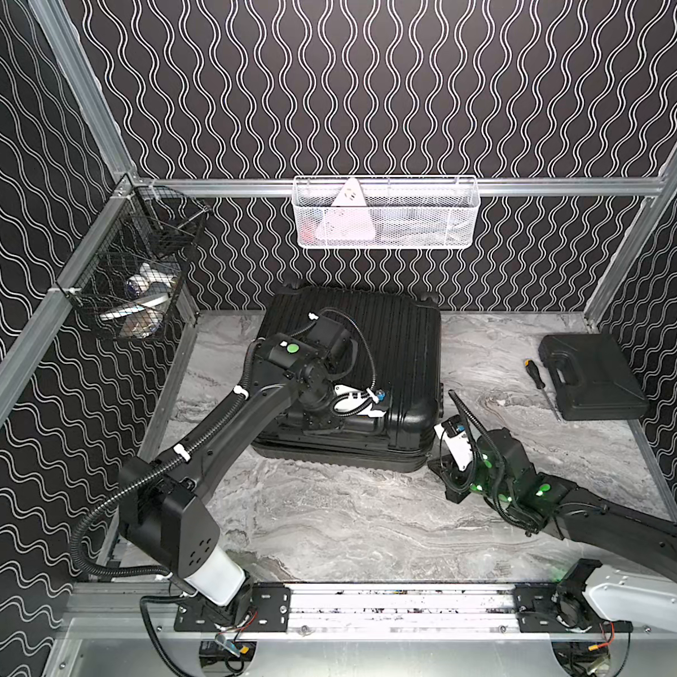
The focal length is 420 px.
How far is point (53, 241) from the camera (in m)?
0.72
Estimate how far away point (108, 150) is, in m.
0.87
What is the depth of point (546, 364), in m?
1.09
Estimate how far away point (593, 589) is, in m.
0.63
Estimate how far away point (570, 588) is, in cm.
65.6
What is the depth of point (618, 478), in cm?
91.5
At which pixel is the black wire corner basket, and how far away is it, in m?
(127, 282), 0.855 m
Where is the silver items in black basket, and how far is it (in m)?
(147, 291), 0.875 m
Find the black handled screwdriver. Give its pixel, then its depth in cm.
(533, 369), 107.9 cm
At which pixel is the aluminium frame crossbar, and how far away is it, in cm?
(144, 185), 92.7 cm
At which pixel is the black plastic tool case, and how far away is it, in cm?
(591, 376), 102.0 cm
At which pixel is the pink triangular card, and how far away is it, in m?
(348, 219), 0.885 m
